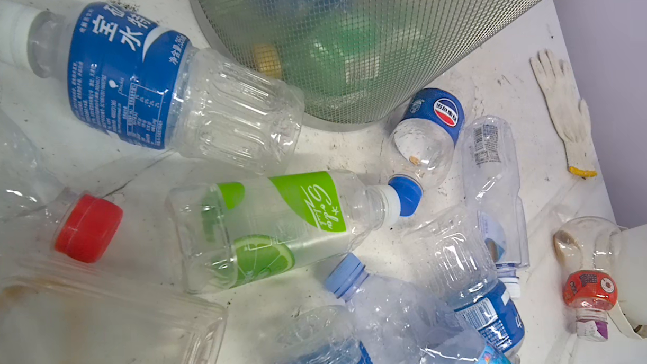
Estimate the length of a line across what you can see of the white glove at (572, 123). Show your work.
Physical span ~ 21.6 cm
Edge pixels: (546, 50), (591, 176)
Apparent span = sqrt((591 - 546)**2 + (176 - 50)**2) = 134 px
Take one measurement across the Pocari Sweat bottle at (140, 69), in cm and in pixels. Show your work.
Physical span ~ 6.2 cm
Edge pixels: (111, 132), (161, 26)
Apparent span = sqrt((161 - 111)**2 + (132 - 26)**2) = 117 px
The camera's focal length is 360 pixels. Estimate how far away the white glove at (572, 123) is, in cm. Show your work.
Distance from the camera = focal length * physical span / apparent span = 360 * 21.6 / 134 = 58.0 cm
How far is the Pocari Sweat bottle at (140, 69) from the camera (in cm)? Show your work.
Distance from the camera = focal length * physical span / apparent span = 360 * 6.2 / 117 = 19.1 cm
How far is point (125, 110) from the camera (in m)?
0.19
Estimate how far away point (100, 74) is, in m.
0.18
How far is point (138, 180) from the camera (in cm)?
22.5
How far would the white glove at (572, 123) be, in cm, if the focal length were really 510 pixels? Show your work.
Distance from the camera = focal length * physical span / apparent span = 510 * 21.6 / 134 = 82.2 cm
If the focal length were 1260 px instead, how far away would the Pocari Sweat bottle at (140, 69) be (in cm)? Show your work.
Distance from the camera = focal length * physical span / apparent span = 1260 * 6.2 / 117 = 66.8 cm
